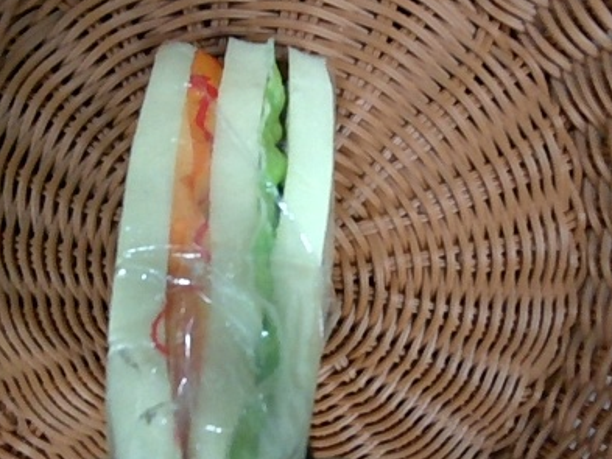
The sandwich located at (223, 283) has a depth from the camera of 12.9 cm.
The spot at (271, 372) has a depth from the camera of 12.6 cm.
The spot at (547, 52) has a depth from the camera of 17.5 cm.
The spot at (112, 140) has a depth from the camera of 19.0 cm.
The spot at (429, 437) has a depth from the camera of 22.1 cm.
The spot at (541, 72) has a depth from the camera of 18.2 cm.
